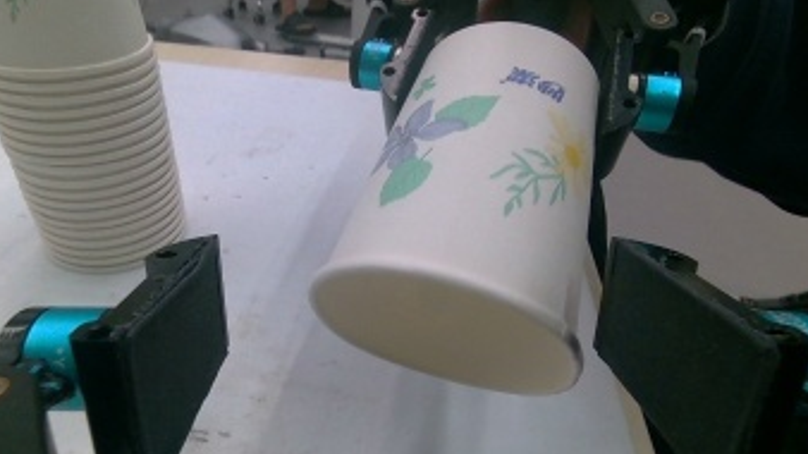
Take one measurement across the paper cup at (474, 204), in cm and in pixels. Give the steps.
True size ≈ 4.6 cm
Edges: (362, 198), (587, 212)
Size in the image = √((587 − 362)² + (212 − 198)²) = 225 px
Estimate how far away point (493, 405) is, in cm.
21.1
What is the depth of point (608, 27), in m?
0.154
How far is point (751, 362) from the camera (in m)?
0.068
